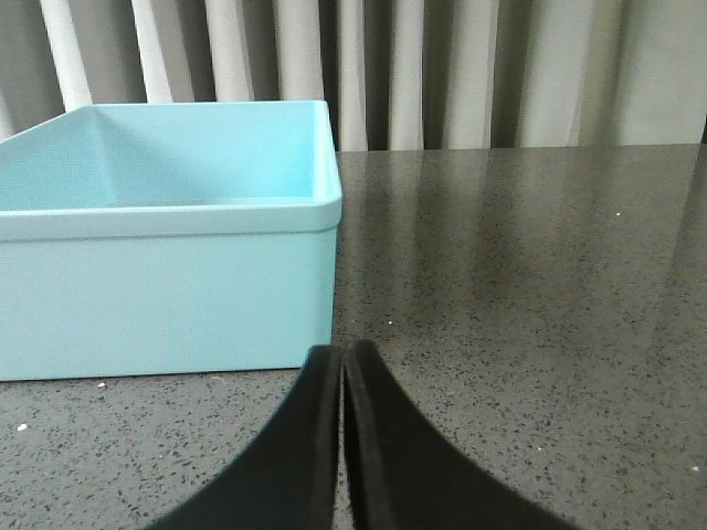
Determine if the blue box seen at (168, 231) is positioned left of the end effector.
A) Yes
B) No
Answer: A) Yes
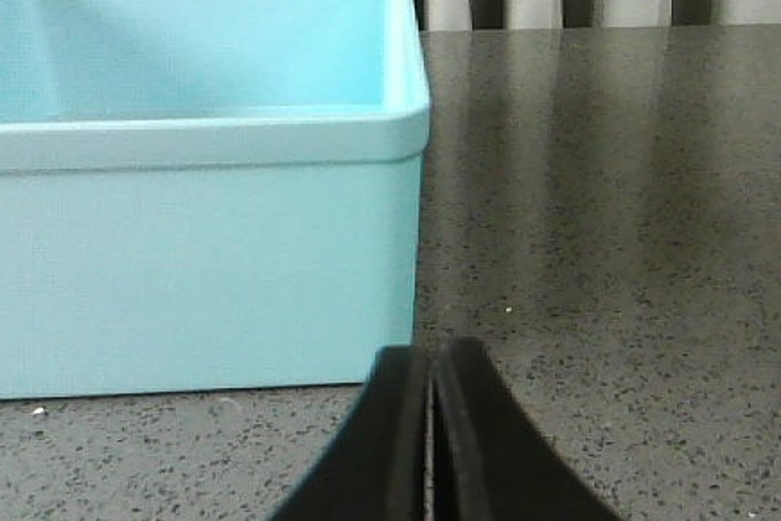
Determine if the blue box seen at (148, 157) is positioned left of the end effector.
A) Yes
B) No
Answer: A) Yes
